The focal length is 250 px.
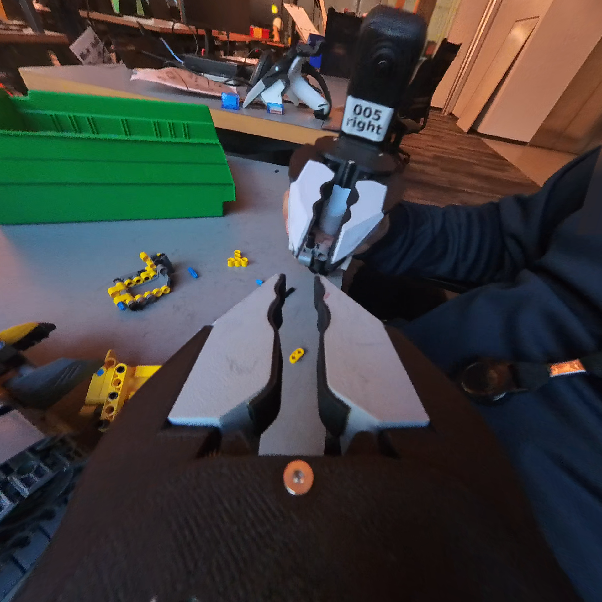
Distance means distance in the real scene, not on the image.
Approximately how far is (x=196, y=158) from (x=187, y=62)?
2.699 feet

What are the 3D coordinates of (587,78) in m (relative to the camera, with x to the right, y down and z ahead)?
(4.332, -3.369, 3.825)

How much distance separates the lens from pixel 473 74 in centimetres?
473.5

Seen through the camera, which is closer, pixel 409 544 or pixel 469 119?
pixel 409 544

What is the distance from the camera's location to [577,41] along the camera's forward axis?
3.51 meters

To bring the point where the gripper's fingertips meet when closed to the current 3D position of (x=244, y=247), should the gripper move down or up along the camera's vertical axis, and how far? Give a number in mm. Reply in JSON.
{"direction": "up", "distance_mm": 57}

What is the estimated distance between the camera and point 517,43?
3834mm

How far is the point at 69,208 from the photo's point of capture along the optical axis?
1.026 ft

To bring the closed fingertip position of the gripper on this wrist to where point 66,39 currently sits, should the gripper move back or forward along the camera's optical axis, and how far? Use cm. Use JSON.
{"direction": "forward", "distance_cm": 138.2}

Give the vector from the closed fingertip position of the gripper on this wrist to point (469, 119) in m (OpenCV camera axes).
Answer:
(3.041, -3.245, 4.396)

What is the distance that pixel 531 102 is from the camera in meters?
4.03

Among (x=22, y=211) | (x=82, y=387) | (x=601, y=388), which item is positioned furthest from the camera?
(x=22, y=211)

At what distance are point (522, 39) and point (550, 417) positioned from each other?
20.340 feet

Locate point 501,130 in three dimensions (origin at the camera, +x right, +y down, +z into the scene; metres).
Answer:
(3.474, -2.953, 4.369)

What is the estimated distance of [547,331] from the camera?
0.18 metres

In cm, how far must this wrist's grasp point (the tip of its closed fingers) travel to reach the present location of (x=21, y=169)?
34.3

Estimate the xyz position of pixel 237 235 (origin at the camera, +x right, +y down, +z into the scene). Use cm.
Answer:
(-8.9, -9.2, 35.3)

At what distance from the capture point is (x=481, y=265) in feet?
1.07

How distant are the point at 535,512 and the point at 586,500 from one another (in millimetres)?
24

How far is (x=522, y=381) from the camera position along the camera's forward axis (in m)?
0.16

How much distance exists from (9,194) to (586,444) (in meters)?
0.54

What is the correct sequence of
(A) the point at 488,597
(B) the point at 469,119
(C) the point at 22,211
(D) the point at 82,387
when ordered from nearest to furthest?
(A) the point at 488,597
(D) the point at 82,387
(C) the point at 22,211
(B) the point at 469,119

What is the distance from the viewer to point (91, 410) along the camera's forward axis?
159 millimetres

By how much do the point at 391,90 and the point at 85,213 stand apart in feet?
1.22

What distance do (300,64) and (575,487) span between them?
28.74 inches

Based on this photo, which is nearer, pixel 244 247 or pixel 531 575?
pixel 531 575

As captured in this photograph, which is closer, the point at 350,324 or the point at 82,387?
the point at 350,324
